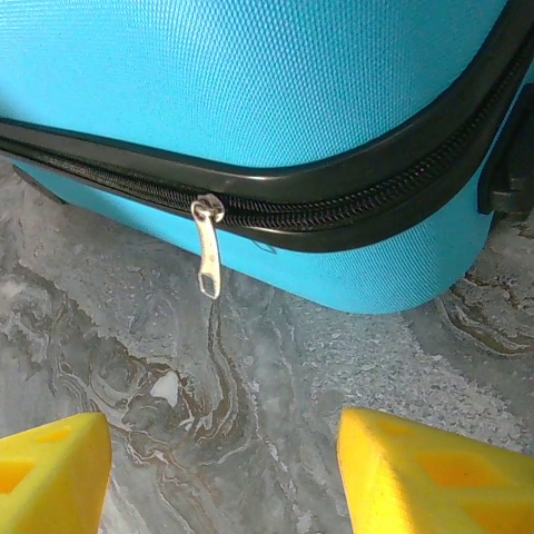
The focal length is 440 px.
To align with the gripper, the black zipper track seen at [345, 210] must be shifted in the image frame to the left.
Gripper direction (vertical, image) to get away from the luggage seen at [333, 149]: down.
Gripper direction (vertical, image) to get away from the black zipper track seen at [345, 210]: down.
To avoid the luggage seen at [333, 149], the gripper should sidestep left.
